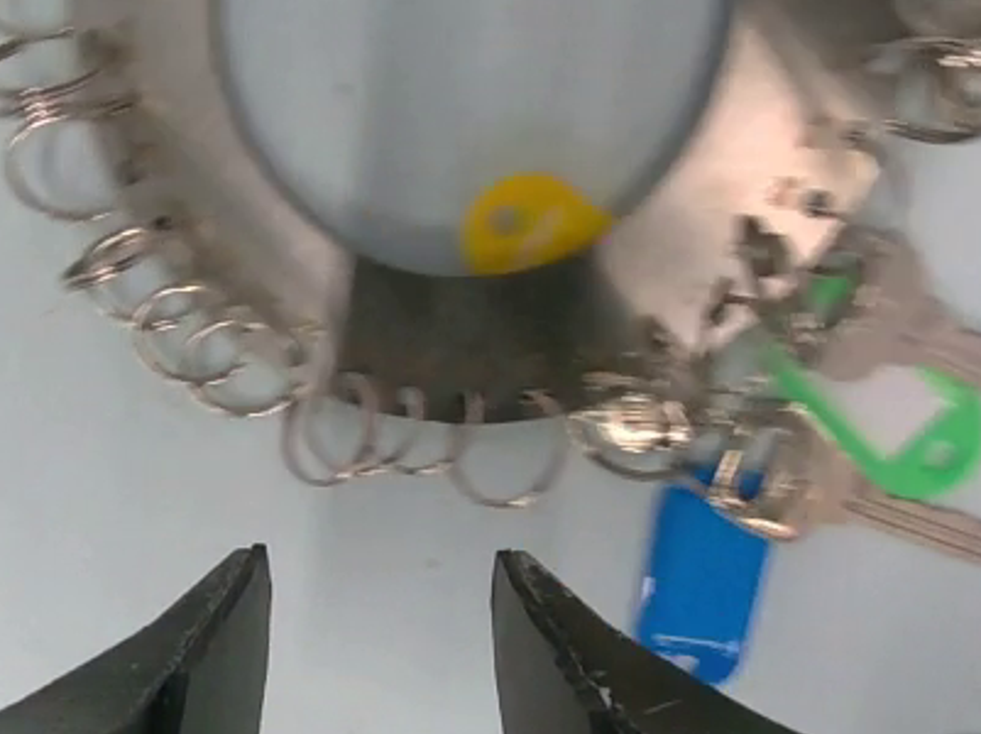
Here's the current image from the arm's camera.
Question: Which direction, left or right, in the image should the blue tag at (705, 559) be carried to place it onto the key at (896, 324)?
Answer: right

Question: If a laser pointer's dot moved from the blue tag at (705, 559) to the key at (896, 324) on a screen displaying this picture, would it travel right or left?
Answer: right

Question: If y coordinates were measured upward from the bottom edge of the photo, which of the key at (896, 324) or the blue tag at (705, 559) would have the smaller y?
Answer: the blue tag

